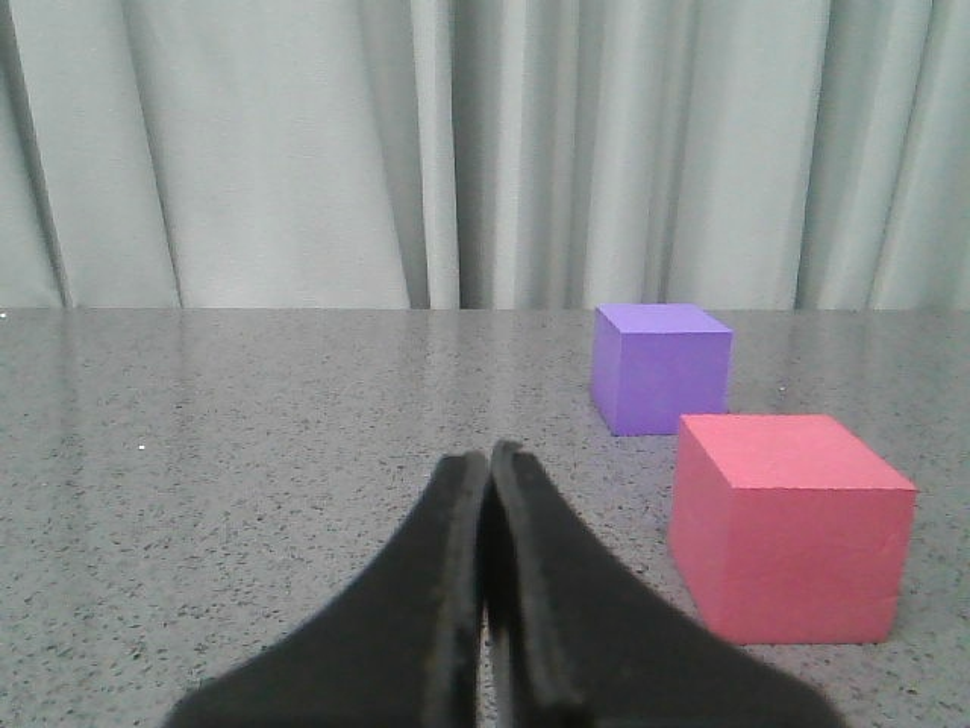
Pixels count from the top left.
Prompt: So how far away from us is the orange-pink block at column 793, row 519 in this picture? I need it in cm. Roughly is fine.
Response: It's 24 cm away.

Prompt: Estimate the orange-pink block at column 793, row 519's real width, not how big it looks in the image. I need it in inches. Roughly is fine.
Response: Close to 3 in.

